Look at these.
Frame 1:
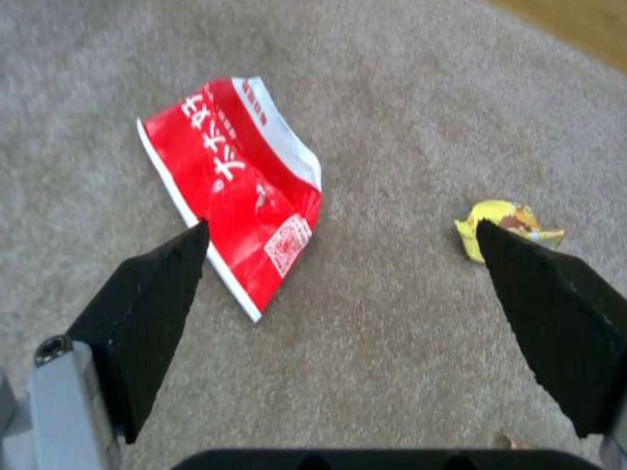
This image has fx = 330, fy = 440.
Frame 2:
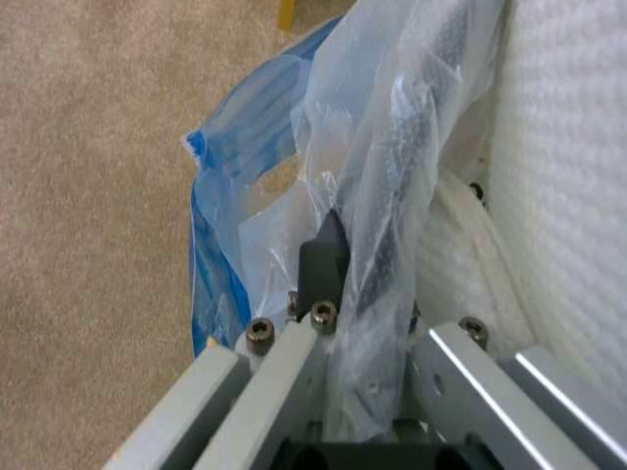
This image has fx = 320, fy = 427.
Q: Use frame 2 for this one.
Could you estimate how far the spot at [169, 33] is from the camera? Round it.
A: The spot at [169, 33] sits about 22 inches away.
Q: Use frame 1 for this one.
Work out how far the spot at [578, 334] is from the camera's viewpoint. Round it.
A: The spot at [578, 334] sits about 3 inches away.
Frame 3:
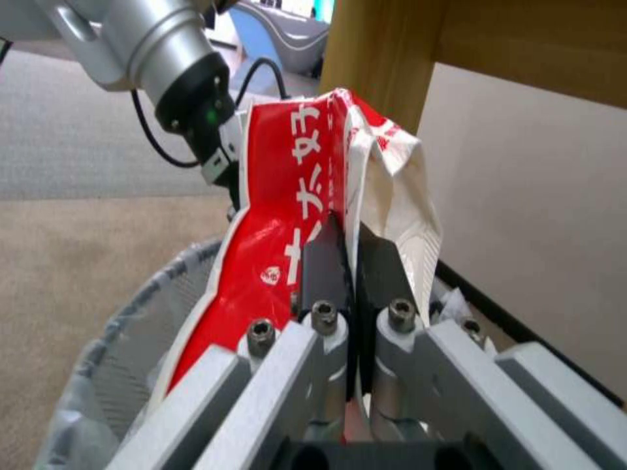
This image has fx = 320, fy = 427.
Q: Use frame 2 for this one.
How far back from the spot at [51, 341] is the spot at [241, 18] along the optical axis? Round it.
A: 8 inches farther.
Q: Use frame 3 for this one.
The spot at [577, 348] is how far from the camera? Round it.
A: Roughly 39 inches.
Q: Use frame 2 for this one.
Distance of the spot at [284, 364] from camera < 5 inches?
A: Yep.
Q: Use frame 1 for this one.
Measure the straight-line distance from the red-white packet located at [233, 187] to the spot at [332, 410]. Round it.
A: ~6 inches
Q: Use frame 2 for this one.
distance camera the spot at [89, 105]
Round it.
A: It's about 19 inches away.
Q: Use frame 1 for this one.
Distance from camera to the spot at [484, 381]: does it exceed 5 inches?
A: Yep.
